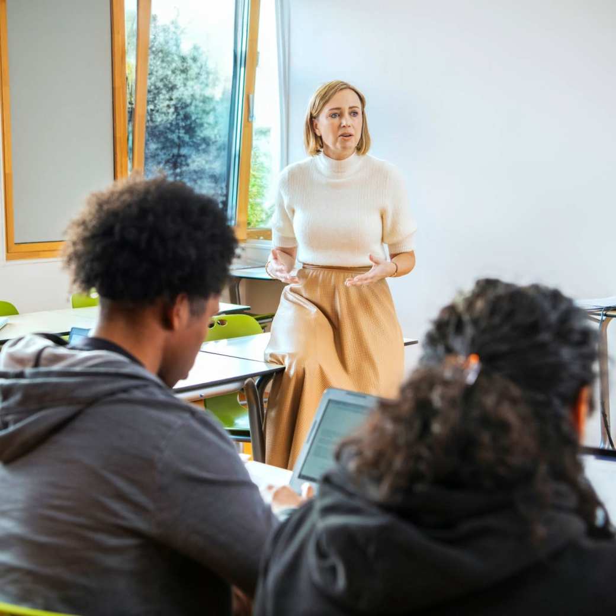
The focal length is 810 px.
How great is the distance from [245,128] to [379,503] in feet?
17.1

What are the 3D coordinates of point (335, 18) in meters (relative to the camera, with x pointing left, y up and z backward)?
(-0.19, 2.00, -5.60)

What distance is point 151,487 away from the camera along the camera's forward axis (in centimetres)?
111

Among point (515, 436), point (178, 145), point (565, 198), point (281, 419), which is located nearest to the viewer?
point (515, 436)

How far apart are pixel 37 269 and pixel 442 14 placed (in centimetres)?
288

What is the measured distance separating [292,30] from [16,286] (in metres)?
2.76

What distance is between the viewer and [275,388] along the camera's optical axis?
3.07m

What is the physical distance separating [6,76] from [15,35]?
233mm

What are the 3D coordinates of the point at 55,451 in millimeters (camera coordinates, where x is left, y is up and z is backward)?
(359, -205, -1154)

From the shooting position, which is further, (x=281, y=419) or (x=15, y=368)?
(x=281, y=419)

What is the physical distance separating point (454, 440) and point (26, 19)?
435cm

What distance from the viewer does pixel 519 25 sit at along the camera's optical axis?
463 cm

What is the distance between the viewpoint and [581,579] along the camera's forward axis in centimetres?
77

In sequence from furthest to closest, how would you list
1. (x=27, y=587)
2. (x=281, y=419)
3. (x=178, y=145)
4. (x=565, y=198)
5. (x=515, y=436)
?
(x=178, y=145) → (x=565, y=198) → (x=281, y=419) → (x=27, y=587) → (x=515, y=436)

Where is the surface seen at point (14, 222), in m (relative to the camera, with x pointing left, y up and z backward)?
(1.66, 0.48, -4.57)

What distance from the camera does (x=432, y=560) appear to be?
75cm

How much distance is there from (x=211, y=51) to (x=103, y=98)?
961mm

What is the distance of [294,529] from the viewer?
915mm

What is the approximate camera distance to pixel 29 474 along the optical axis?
1162 millimetres

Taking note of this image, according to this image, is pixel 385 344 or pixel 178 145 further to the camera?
pixel 178 145

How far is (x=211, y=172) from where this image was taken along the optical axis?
19.0 ft

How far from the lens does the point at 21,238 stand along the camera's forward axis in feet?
15.2

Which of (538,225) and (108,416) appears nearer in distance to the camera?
(108,416)
